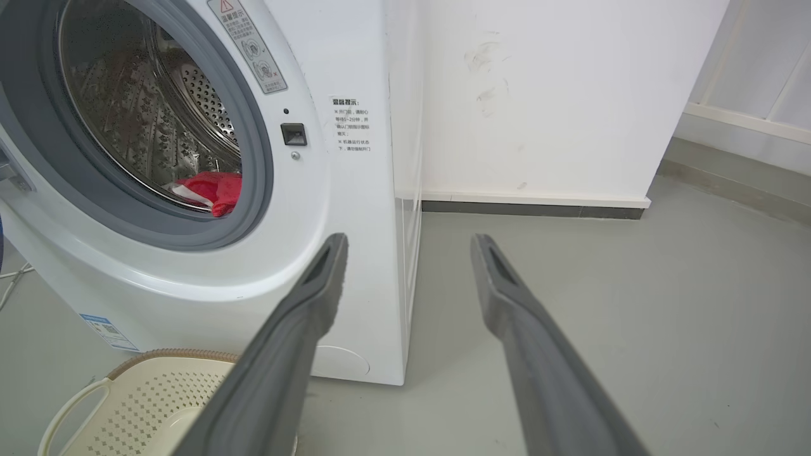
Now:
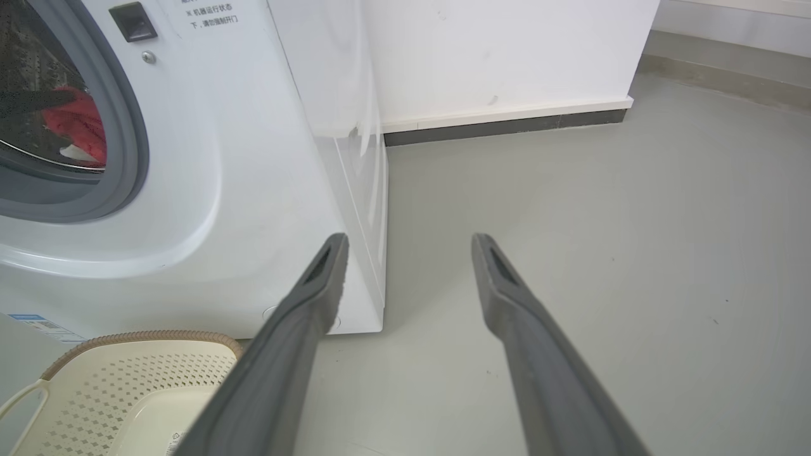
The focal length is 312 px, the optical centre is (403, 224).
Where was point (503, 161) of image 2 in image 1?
[526, 241]
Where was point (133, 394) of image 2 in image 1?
[170, 406]
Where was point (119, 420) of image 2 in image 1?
[153, 429]
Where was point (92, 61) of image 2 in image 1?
[254, 150]
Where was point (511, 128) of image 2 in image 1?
[536, 211]
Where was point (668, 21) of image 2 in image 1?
[689, 131]
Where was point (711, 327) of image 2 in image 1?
[712, 427]
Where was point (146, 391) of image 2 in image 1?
[181, 406]
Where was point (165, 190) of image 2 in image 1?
[266, 239]
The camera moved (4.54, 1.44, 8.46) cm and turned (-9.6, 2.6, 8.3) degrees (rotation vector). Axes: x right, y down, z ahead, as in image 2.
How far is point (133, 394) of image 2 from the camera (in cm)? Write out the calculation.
Match in image 1: (170, 406)
Lens distortion: too large to triangulate
Estimated depth ~ 47.8 cm
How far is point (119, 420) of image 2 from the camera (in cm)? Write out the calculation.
Match in image 1: (153, 429)
Lens distortion: too large to triangulate
Estimated depth ~ 46.1 cm
